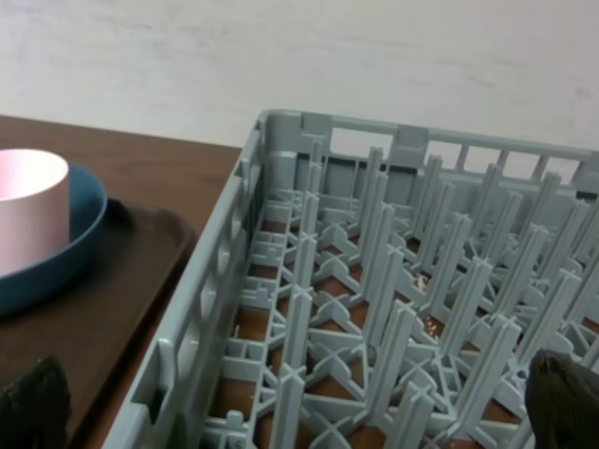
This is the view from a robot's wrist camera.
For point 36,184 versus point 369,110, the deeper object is point 369,110.
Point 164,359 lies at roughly 7.4 in from the camera.
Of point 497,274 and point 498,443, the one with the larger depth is point 497,274.
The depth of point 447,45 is 20.7 in.
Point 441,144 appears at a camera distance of 19.6 in.
